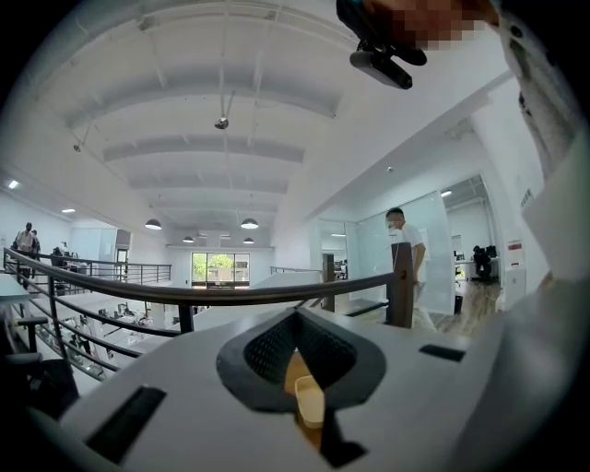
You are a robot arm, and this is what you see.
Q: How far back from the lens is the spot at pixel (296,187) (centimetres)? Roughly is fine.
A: 409 centimetres or so.
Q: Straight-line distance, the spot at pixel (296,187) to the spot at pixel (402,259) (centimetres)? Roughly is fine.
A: Just about 355 centimetres.
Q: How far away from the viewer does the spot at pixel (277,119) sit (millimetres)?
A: I'd say 2408 millimetres.
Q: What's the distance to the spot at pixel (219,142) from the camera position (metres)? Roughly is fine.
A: The depth is 2.86 metres.
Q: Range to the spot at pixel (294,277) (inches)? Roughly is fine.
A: I'd estimate 95 inches.
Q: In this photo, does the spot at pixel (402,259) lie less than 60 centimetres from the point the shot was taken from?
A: no
